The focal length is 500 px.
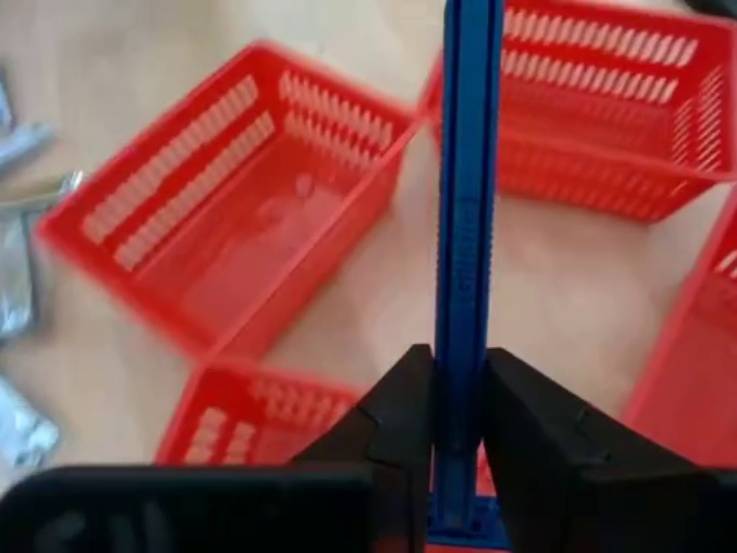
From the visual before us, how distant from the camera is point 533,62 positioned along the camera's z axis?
301 mm

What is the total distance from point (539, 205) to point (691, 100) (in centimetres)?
10.8

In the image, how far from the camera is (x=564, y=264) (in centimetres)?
25.8

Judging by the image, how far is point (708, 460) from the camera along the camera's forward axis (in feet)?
0.673

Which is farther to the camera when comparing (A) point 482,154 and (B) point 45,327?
(B) point 45,327

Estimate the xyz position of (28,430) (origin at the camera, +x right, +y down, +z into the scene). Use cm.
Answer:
(-15.7, 7.1, 24.0)

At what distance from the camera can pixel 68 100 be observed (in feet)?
1.156

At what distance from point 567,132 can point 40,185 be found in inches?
12.67

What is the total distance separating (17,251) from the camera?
0.955ft

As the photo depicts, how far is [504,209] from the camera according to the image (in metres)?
0.277

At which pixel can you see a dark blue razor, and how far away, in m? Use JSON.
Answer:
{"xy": [467, 231], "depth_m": 0.086}

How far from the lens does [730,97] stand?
22.9 centimetres

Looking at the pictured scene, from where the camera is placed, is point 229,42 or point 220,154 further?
point 229,42

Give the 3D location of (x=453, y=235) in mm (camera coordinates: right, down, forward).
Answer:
(15, -7, 87)

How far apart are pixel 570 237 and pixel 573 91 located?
0.349 ft

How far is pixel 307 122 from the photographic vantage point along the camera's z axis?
0.292 meters

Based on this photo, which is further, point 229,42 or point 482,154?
point 229,42

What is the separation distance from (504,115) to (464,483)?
10.45 inches
